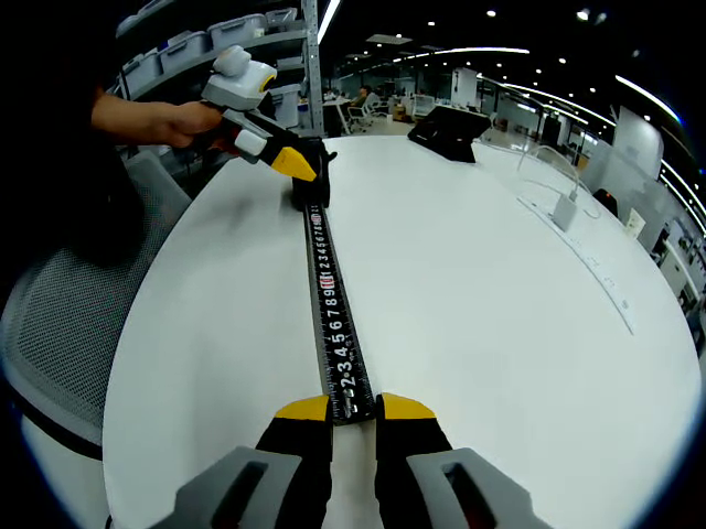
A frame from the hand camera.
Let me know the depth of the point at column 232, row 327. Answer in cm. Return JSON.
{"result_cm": 16.3}
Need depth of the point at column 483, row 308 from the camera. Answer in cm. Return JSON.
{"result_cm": 17.4}
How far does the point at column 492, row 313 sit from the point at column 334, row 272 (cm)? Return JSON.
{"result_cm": 13.5}
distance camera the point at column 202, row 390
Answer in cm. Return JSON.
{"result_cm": 12.6}
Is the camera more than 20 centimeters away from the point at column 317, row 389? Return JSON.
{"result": false}
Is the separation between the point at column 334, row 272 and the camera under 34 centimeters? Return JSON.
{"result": true}
